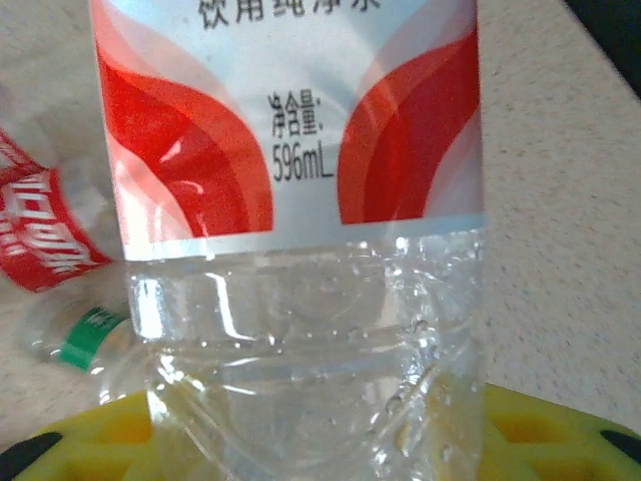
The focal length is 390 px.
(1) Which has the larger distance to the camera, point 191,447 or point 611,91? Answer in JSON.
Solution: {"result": "point 611,91"}
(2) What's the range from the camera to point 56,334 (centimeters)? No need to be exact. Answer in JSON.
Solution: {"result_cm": 21}
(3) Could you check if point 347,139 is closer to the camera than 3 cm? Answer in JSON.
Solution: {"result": false}
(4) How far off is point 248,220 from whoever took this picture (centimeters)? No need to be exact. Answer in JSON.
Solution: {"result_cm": 7}
